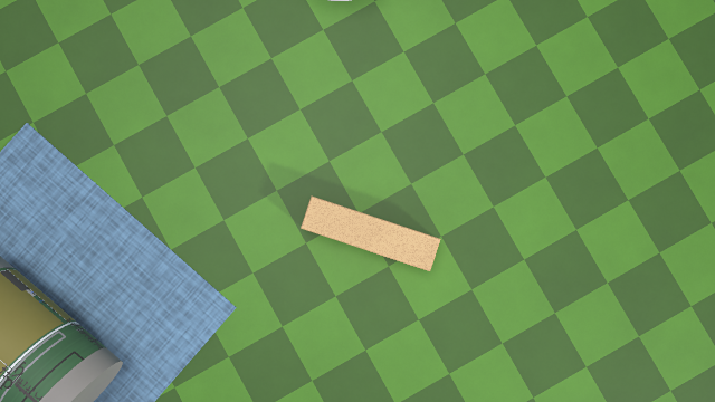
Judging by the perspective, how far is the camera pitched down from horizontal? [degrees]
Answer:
About 87 degrees.
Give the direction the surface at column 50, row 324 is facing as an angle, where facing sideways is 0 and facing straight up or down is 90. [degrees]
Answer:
About 22 degrees.
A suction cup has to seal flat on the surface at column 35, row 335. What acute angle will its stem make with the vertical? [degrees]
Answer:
About 47 degrees.
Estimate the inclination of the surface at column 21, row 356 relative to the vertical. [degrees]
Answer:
About 67 degrees.
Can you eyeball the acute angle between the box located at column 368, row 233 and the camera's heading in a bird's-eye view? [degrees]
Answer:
About 71 degrees.
